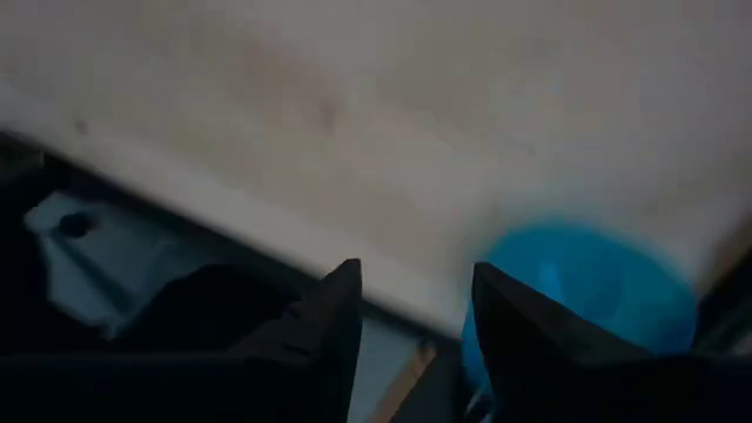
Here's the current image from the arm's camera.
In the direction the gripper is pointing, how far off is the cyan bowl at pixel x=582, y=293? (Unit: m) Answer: Roughly 0.097m.
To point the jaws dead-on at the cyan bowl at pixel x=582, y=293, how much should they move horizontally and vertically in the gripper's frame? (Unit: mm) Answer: Right: 109mm; down: 67mm.
